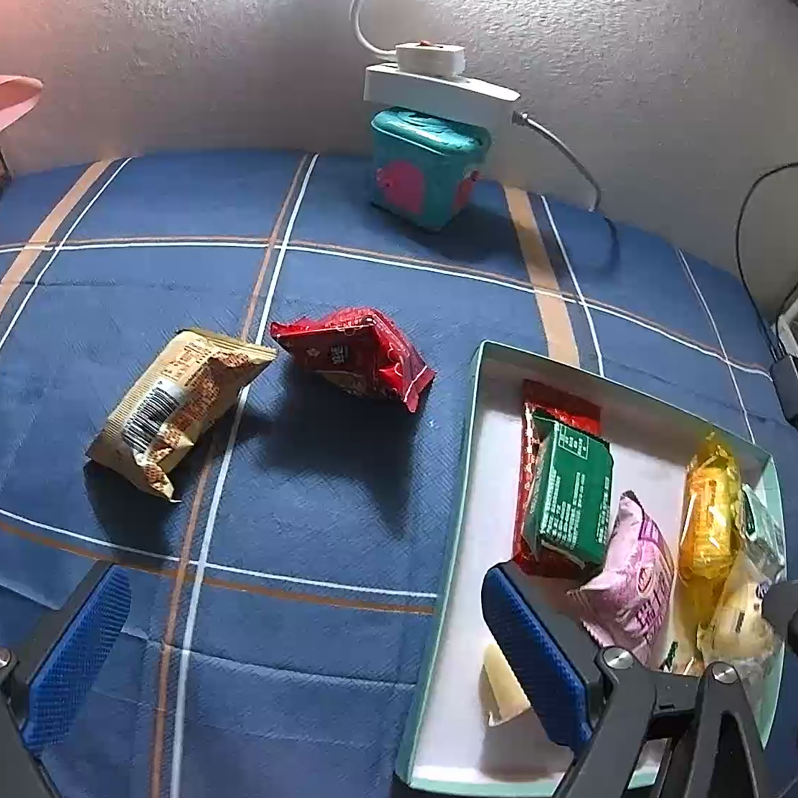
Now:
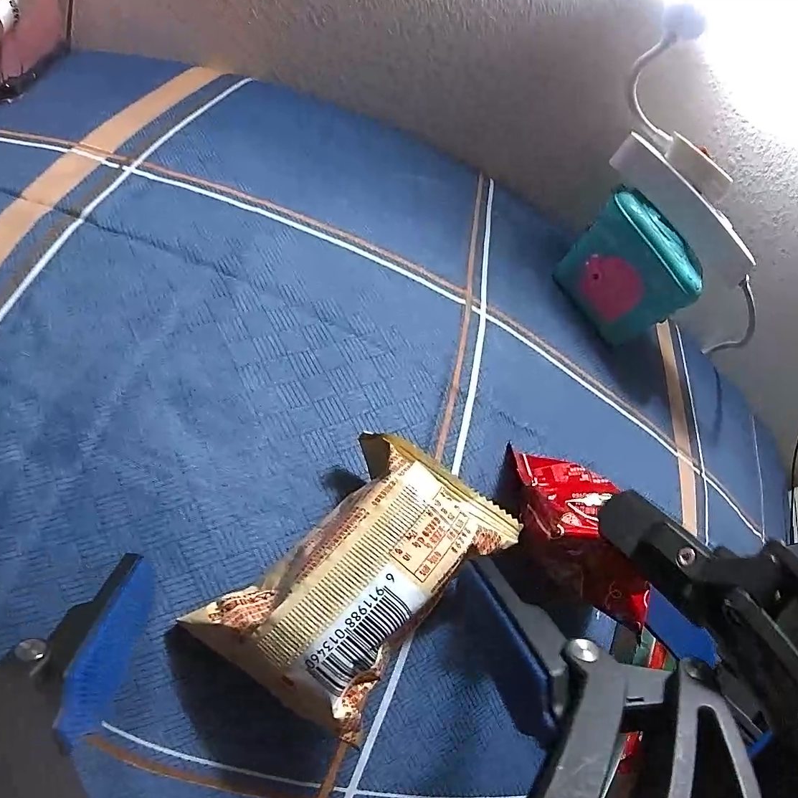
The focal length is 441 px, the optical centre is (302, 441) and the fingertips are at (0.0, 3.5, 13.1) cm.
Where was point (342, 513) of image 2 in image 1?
[149, 366]
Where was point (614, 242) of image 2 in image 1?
[384, 152]
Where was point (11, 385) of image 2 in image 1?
[7, 374]
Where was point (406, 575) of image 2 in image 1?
[168, 379]
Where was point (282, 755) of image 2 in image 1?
[149, 533]
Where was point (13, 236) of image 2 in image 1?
[0, 304]
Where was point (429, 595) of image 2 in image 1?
[184, 388]
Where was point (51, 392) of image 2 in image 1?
[27, 371]
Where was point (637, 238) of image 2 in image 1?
[392, 139]
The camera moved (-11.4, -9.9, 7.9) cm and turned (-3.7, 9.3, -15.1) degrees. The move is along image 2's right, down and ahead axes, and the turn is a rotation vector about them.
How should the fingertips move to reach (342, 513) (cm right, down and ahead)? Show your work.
In image 1: (149, 366)
Lens distortion: small
Corrected for the turn = (149, 366) rotated by (3.7, -9.3, 15.1) degrees = (93, 279)
Parallax in x = 93 - 342 = -249 px
Pixels from centre = 93 - 302 = -209 px
Depth = (focal length · move right - pixels from centre · move ahead) / parallax = (441 · (-11.4) - (-209) · 7.9) / (-249) = (-5027.4 - (-1651.1)) / (-249) = -3376.3 / (-249) = 13.6 cm
Right of the camera = (x - centre x) · depth / focal length = (342 - 302) · 13.6 / 441 = 1.2 cm
Down from the camera = (y - centre y) · depth / focal length = (513 - 441) · 13.6 / 441 = 2.2 cm
From the fingertips = (right, down, depth) - fingertips = (1.2, 2.2, 13.6) - (0.0, 3.5, 13.1) = (1.2, -1.3, 0.5) cm
Between the fingers? maybe
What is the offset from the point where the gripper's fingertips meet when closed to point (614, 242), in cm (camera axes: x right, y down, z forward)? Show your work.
In image 1: (384, 152)
Lens distortion: too large to triangulate
Estimated depth ≈ 19.8 cm
Right of the camera ≈ 19.0 cm
Down from the camera ≈ -12.1 cm
From the fingertips = (right, down, depth) - fingertips = (19.0, -12.1, 19.8) - (0.0, 3.5, 13.1) = (19.0, -15.6, 6.7) cm
Between the fingers? no
